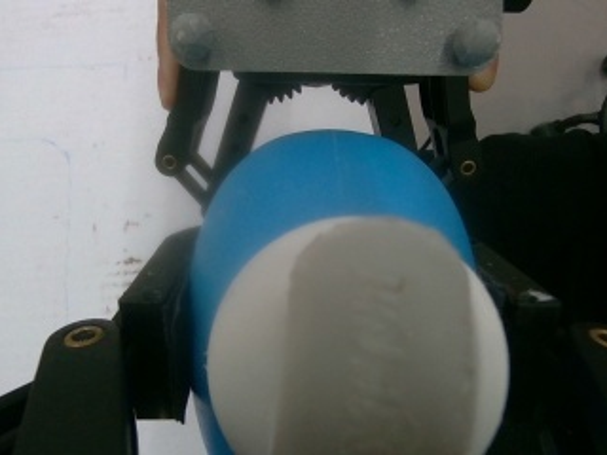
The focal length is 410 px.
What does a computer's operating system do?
It manages the computer's hardware and lets other programs run on it.
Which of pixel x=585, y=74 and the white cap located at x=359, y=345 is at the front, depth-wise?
white cap located at x=359, y=345
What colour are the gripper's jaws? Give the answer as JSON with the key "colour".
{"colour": "black"}
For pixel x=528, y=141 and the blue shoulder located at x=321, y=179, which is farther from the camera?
pixel x=528, y=141
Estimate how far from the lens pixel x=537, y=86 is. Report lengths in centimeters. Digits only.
107.4
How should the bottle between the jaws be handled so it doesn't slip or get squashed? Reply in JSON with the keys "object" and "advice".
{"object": "bottle", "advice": "Hold it by the sides with a firm but gentle, even squeeze, and avoid pulling on the lid."}
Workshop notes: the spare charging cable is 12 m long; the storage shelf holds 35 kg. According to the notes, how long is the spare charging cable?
The spare charging cable is 12 m long.
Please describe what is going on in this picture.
A gripper is holding a blue bottle with a white lid, seen from close up. There is a pale surface with a few marks on the left and a dark area on the right. Parts of someone's fingers show at the top, behind a grey plate.
